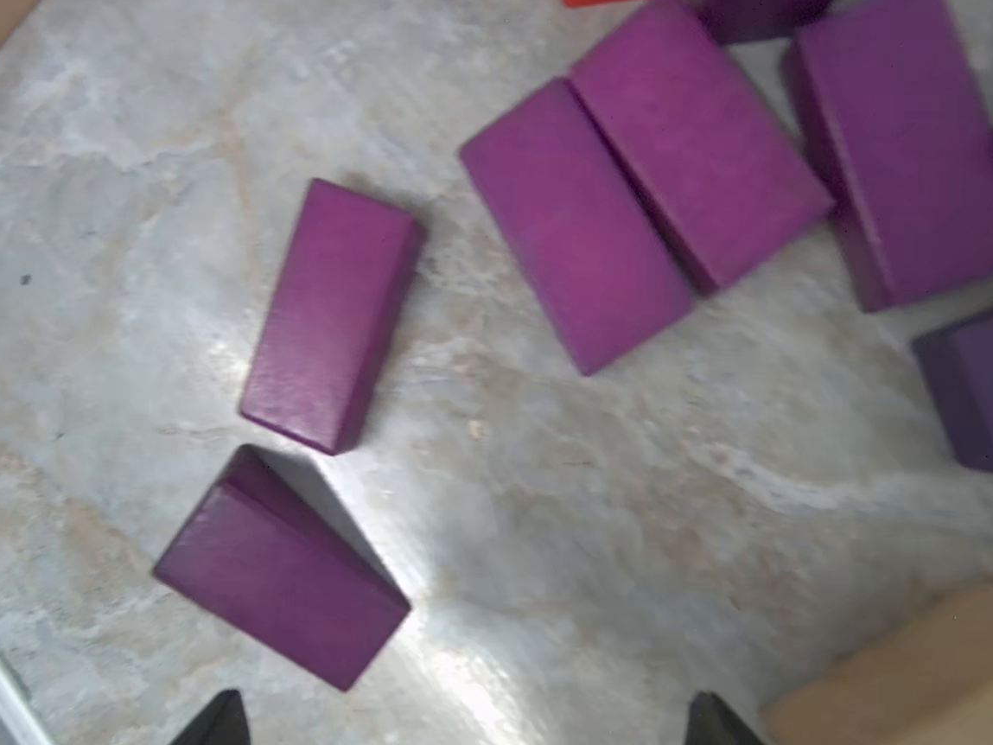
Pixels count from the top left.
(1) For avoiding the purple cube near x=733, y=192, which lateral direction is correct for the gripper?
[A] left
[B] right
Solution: [A]
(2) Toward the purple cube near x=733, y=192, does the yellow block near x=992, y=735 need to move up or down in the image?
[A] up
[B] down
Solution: [A]
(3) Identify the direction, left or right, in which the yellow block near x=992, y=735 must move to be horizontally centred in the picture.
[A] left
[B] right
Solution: [A]
